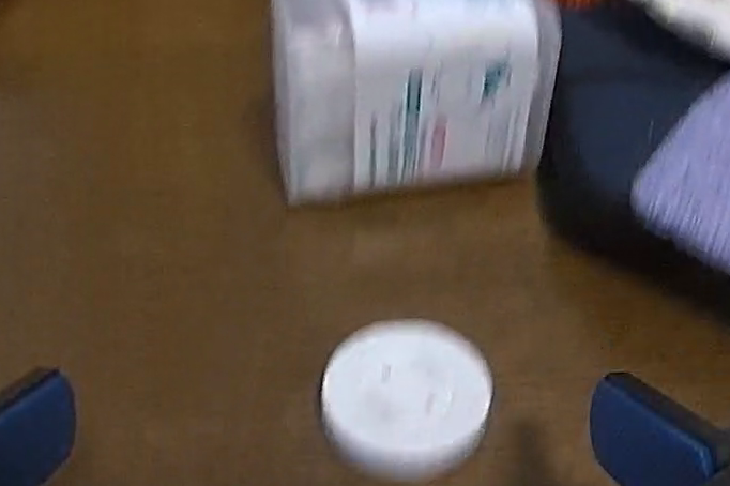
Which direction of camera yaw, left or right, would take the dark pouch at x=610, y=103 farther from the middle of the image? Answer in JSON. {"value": "left"}
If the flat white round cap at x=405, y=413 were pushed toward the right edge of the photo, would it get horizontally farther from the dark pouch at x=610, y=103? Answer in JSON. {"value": "no"}
